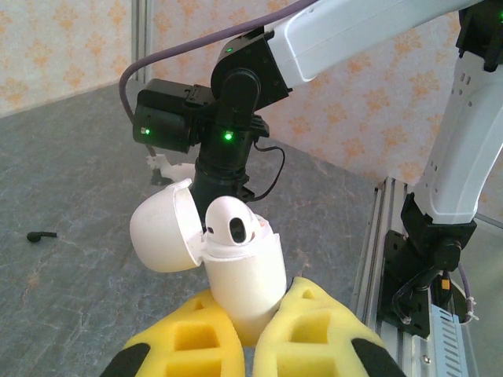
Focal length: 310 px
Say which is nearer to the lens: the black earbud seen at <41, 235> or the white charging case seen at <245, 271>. the white charging case
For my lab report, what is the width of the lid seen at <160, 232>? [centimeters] roughly 1.7 centimeters
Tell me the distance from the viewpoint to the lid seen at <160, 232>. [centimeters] roughly 7.1 centimeters
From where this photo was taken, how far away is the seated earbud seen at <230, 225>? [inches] roughly 2.8 inches
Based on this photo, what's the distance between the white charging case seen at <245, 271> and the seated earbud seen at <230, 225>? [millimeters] roughly 11 millimeters
